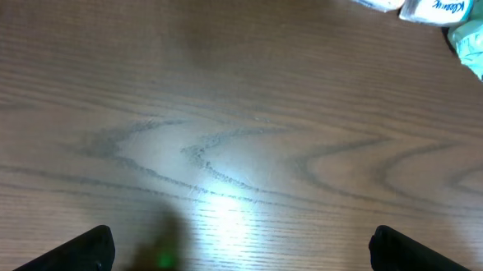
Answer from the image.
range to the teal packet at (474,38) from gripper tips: 291 millimeters
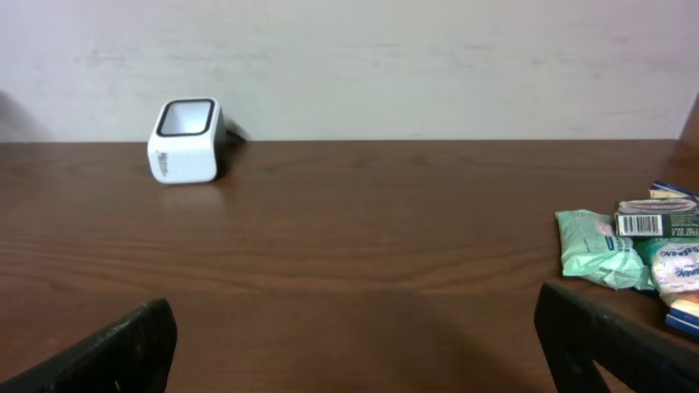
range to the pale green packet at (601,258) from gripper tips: 318 millimeters
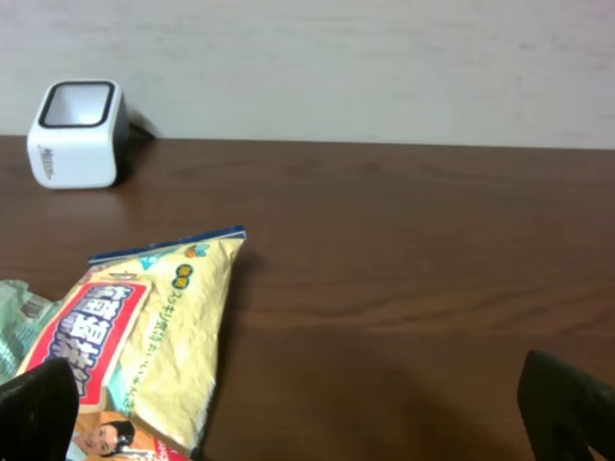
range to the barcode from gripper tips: 264 millimeters
